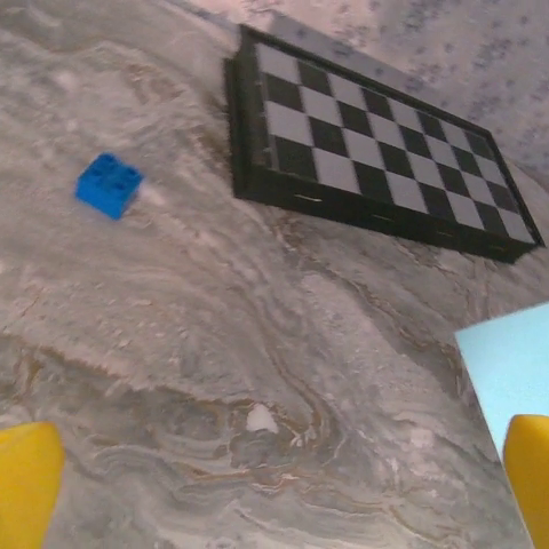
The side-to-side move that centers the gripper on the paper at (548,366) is 17.9cm to the right.
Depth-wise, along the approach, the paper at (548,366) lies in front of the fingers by 17.3cm.
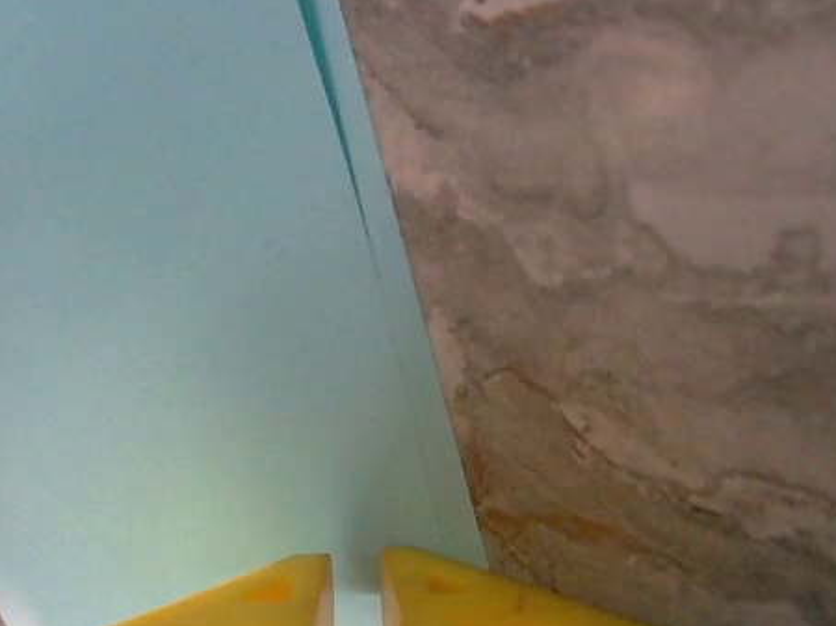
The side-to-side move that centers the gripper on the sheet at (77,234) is 4.0cm to the left.
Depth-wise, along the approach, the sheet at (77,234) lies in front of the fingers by 2.6cm.
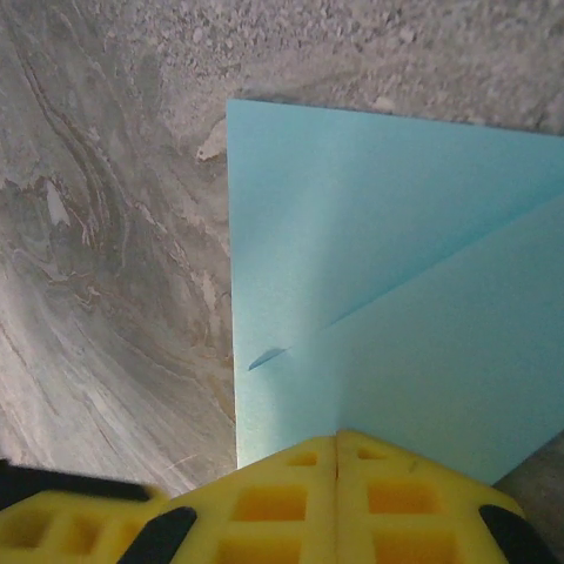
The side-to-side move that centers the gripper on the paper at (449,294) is 1.6cm to the right.
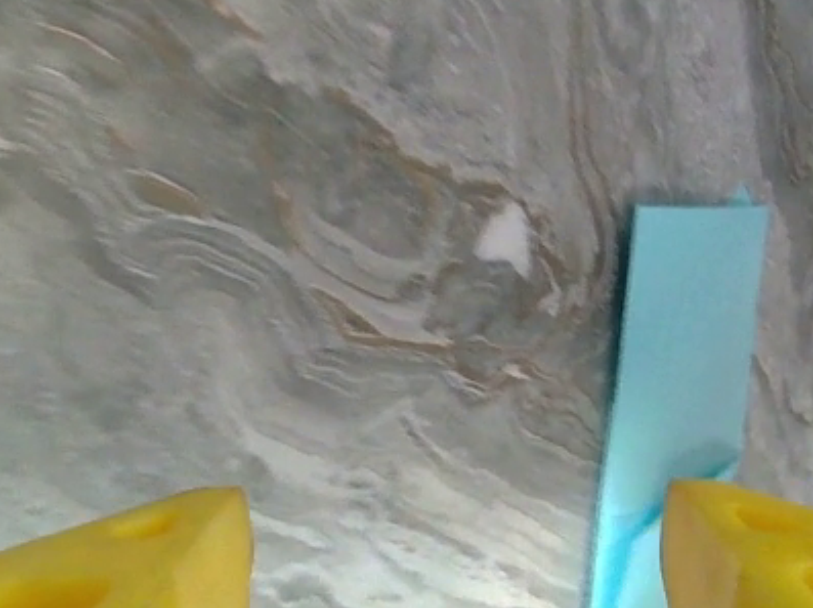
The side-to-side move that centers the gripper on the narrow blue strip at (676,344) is 7.8cm to the right.
